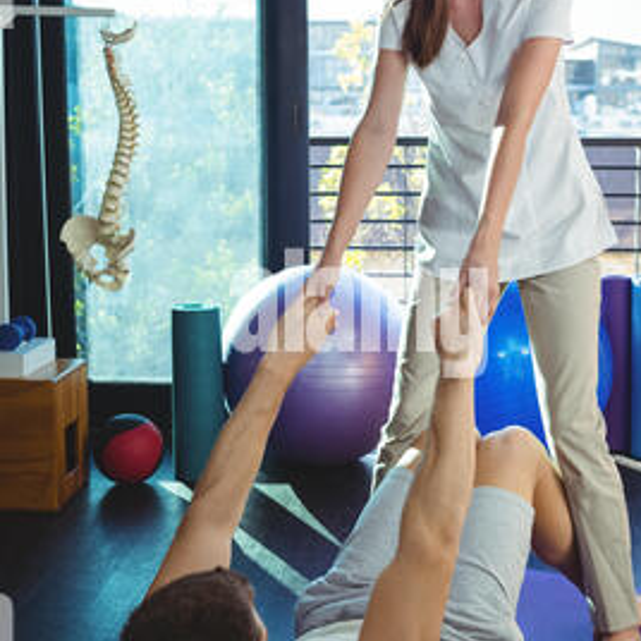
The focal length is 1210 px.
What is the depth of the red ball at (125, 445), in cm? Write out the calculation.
Edge pixels: (129, 414), (129, 484)
True size ≈ 19.7 cm
Apparent size = 484 - 414 = 70 px
Depth = focal length · true size / apparent size = 1210 · 19.7 / 70 = 340.5 cm
